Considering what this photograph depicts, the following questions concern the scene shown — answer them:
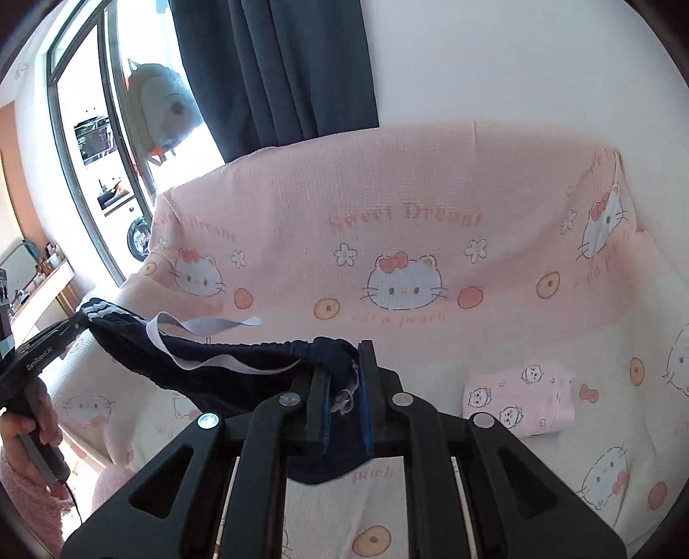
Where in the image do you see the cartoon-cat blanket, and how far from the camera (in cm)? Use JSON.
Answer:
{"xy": [474, 241], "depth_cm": 51.9}

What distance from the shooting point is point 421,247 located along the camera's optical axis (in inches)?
21.44

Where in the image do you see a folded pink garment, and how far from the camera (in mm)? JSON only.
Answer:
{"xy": [521, 398], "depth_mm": 331}

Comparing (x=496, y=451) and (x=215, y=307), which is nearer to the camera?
(x=496, y=451)

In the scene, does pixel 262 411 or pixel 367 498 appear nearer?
pixel 262 411

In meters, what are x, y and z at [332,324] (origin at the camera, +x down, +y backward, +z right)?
(0.092, -0.621, -0.029)

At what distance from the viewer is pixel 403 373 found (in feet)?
1.61

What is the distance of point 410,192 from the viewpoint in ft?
1.61

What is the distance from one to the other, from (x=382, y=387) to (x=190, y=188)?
2.264 feet

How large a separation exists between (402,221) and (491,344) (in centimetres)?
31.7

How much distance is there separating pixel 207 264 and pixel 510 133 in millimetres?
809

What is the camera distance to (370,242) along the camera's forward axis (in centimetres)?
55.7

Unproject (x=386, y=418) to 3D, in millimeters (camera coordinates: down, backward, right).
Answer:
(41, -73, 13)

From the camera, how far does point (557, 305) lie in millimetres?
484

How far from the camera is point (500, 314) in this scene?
0.53 metres

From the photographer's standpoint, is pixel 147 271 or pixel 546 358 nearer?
pixel 546 358

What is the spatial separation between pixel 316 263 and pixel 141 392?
1.935 feet

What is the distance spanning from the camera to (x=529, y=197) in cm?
44.8

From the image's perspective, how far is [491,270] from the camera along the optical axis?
541 mm
